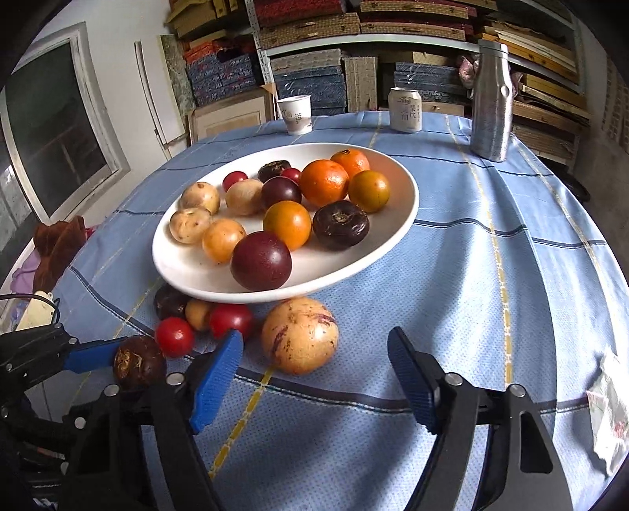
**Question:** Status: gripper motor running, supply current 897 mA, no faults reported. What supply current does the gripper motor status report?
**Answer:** The status reports a supply current of 897 mA.

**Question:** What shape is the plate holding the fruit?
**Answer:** Oval

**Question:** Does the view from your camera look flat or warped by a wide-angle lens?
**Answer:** It looks warped by a wide-angle lens, with the table edge curving noticeably.

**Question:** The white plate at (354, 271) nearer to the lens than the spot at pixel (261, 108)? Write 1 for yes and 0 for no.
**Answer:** 1

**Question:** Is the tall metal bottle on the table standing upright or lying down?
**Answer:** The metal bottle is standing upright.

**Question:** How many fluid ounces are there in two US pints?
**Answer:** There are 32 US fluid ounces in two US pints.

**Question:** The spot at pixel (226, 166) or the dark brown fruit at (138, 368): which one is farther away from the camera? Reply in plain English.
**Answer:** The spot at pixel (226, 166) lies farther out.

